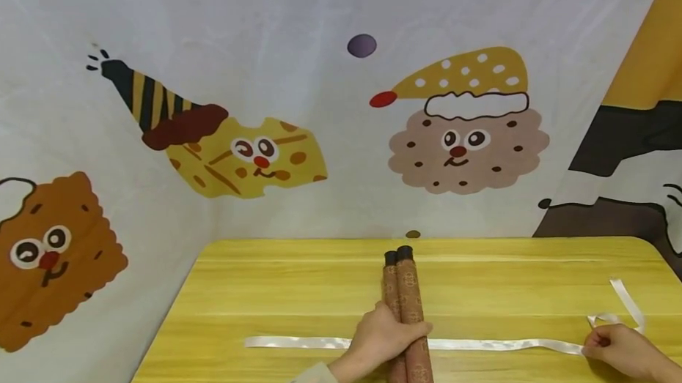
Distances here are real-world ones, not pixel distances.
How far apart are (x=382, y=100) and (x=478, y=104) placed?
14.9cm

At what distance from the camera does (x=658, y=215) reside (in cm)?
65.1

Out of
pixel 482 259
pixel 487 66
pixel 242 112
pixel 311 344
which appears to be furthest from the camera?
pixel 482 259

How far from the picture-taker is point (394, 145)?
1.896 ft

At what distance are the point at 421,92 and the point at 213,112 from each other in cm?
31.7

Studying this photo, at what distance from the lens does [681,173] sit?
584 mm

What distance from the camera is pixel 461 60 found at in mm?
462

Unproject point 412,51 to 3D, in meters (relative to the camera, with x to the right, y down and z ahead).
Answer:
(0.096, -0.208, 0.456)

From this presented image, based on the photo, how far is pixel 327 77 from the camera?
496 mm

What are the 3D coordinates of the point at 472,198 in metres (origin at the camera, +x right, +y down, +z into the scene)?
(0.266, 0.016, 0.666)

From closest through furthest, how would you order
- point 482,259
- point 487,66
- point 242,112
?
point 487,66 < point 242,112 < point 482,259

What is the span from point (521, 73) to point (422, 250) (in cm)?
45.9

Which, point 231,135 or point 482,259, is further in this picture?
point 482,259

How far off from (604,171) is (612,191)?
89 mm

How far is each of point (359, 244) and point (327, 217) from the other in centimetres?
12.0

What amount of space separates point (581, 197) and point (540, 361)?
0.352m

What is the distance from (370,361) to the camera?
446mm

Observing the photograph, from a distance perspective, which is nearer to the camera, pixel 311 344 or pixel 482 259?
pixel 311 344

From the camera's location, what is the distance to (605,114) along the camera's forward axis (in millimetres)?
495

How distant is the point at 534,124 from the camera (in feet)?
1.711

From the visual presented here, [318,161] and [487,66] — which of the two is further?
[318,161]

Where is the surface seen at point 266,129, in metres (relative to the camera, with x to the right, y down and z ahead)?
(-0.119, -0.111, 0.585)

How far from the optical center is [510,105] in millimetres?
504
